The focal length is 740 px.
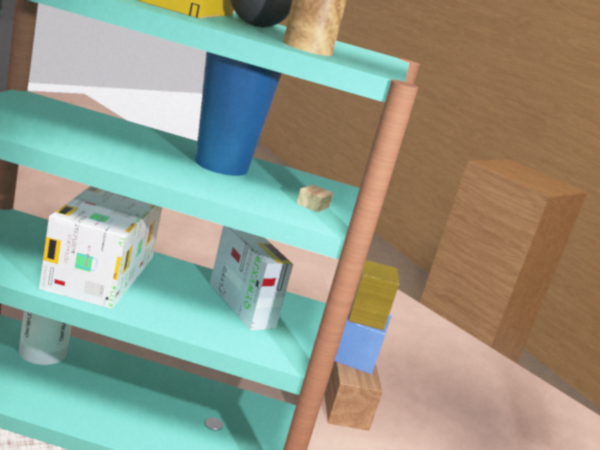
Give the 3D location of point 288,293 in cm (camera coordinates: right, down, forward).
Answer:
(-1.2, 7.2, 77.5)

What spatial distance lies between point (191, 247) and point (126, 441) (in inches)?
20.21

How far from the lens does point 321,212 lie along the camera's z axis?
63.3 centimetres

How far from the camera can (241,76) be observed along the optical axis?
0.622m

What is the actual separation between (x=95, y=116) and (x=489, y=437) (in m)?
0.586

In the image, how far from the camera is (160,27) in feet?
1.820

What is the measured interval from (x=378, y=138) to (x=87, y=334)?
497mm

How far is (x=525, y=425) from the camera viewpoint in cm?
93.3

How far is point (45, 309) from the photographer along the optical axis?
649mm

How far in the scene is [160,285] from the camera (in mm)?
722

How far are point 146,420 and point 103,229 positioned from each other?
216mm

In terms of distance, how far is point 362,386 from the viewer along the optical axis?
81.9cm

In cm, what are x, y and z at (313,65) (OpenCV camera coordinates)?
(1.0, -11.8, 54.5)

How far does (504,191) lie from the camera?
92.39 inches

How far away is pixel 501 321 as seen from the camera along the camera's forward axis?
7.866 feet

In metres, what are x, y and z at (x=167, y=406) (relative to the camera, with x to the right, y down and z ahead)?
(-0.137, 0.188, 0.763)

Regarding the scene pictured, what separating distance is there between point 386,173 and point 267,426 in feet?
1.140
